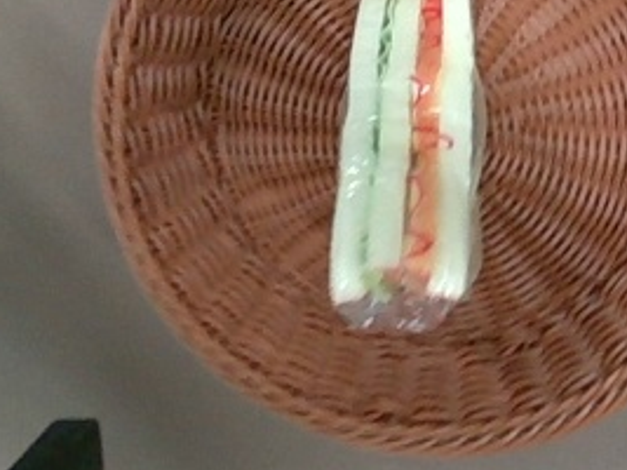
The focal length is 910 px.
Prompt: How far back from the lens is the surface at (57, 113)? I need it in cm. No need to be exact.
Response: 48

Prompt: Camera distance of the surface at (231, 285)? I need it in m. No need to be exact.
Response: 0.45

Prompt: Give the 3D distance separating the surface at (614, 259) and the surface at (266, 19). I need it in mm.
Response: 200

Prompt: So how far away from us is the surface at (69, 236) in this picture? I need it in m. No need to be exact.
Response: 0.50

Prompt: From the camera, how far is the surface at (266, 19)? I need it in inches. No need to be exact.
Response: 17

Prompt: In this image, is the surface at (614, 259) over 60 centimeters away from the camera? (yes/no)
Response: no

